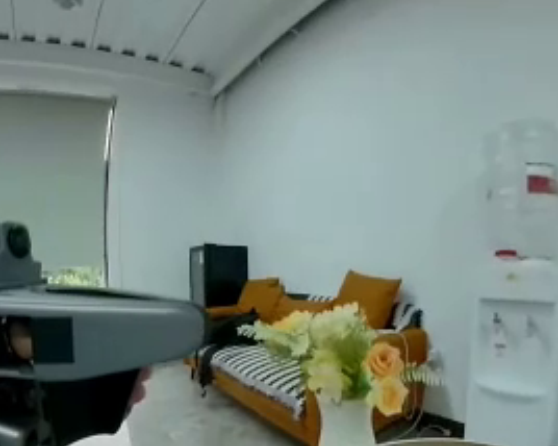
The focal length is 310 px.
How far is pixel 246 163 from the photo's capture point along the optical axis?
9.978ft

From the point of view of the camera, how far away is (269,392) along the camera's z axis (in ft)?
3.93

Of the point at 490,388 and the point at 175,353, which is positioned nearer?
the point at 175,353

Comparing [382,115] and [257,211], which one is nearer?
[382,115]

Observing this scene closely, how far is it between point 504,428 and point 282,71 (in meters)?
2.90

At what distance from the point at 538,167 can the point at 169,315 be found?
1.10 metres

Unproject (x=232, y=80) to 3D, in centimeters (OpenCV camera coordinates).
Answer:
(-52.1, -148.0, 336.3)

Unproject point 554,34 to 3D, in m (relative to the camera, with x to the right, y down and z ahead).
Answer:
(1.073, -0.893, 0.962)

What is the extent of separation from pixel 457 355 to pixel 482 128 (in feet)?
3.49

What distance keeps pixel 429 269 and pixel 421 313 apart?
0.23m

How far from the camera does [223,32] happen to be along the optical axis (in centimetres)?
289.3

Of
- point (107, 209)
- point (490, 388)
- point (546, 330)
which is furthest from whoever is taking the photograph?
point (107, 209)

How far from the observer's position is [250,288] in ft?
8.29

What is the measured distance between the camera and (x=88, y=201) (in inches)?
119.33

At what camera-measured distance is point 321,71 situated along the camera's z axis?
89.09 inches

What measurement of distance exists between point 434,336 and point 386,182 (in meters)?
0.86

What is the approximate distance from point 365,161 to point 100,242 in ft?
8.46

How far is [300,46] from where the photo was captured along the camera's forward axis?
2547mm

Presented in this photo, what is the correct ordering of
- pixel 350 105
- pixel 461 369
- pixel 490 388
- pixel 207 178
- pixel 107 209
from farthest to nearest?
1. pixel 207 178
2. pixel 107 209
3. pixel 350 105
4. pixel 461 369
5. pixel 490 388

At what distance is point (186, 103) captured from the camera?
3.53m

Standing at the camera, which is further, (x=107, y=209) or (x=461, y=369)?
(x=107, y=209)

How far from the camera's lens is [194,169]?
11.370ft

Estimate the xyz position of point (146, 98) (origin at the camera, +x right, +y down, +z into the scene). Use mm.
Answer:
(-1381, -1286, 3323)
